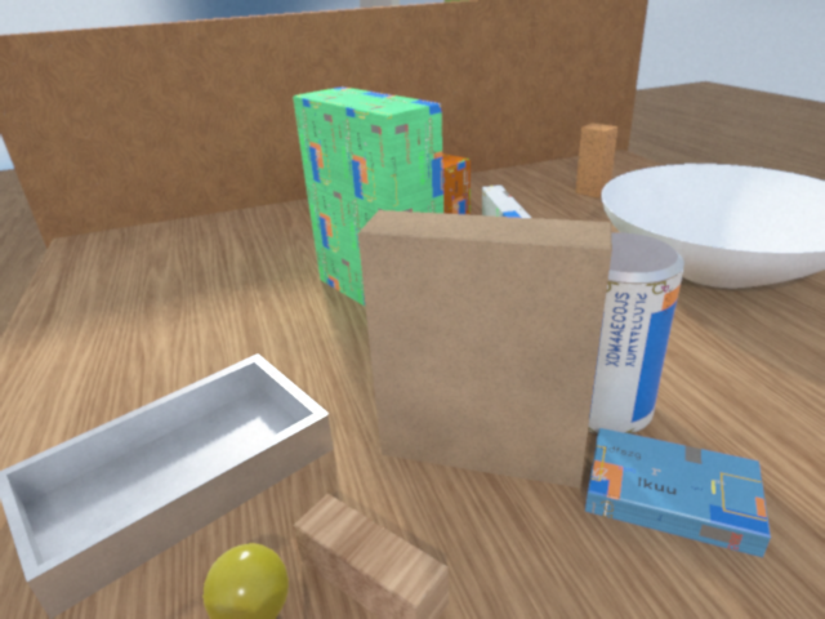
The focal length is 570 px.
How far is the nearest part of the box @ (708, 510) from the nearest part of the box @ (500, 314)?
0.5 centimetres
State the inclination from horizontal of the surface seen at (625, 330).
90°
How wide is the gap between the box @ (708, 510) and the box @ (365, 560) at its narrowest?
9.7 centimetres
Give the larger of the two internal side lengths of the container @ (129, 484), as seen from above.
16.2 centimetres
